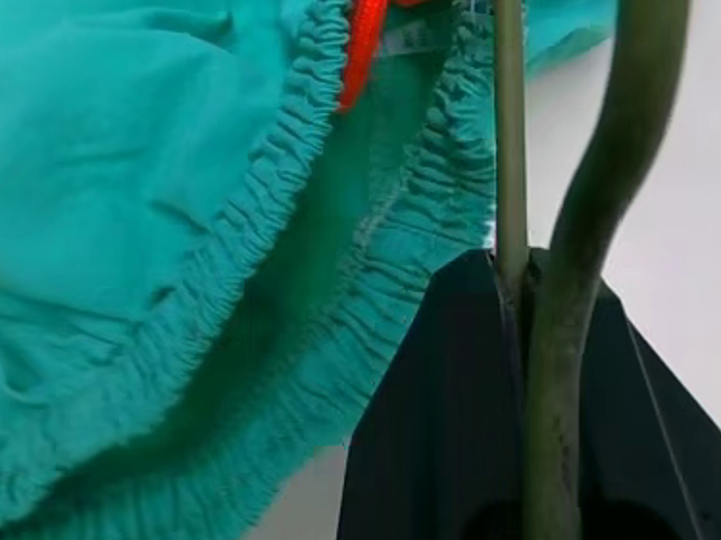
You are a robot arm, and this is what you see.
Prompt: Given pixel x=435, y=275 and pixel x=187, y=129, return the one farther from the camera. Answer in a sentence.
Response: Between pixel x=435, y=275 and pixel x=187, y=129, the one lying at greater depth is pixel x=187, y=129.

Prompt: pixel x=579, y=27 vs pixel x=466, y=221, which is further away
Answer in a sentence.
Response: Of pixel x=579, y=27 and pixel x=466, y=221, the one sitting further away is pixel x=579, y=27.

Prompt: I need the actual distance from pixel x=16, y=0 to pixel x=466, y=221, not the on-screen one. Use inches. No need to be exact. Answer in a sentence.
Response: Measured point to point, pixel x=16, y=0 and pixel x=466, y=221 are 4 inches apart.

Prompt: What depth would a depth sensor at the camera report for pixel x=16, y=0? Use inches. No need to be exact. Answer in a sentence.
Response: Along the camera's viewing axis, pixel x=16, y=0 is 5 inches out.

